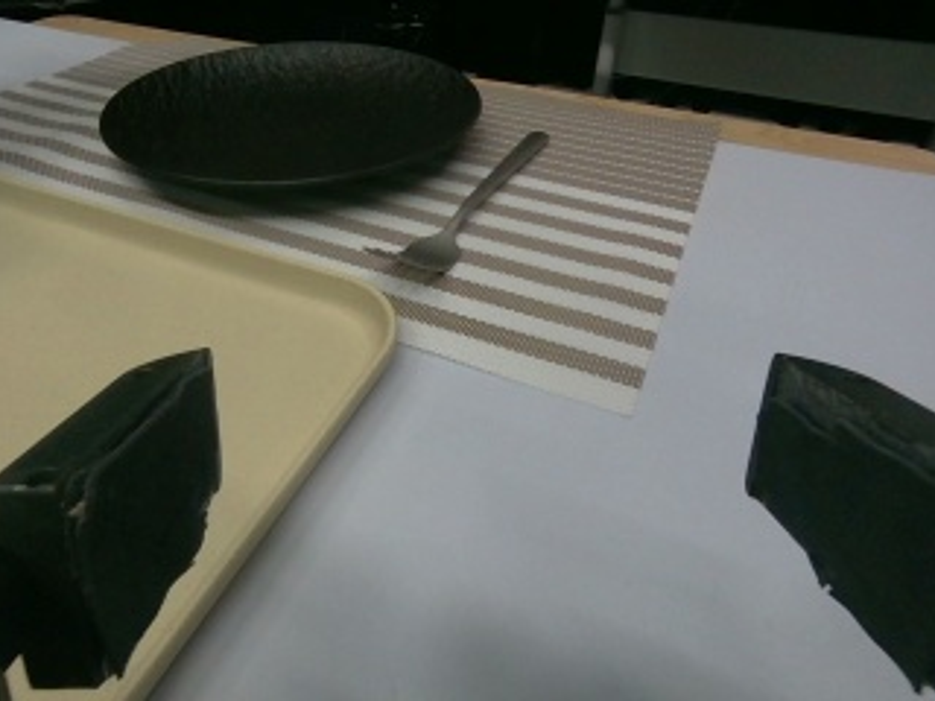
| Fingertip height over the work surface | 7.6 centimetres |
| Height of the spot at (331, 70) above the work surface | 1.7 centimetres |
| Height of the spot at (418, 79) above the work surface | 1.9 centimetres |
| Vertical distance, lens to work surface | 15.5 centimetres |
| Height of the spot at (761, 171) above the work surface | 0.0 centimetres |
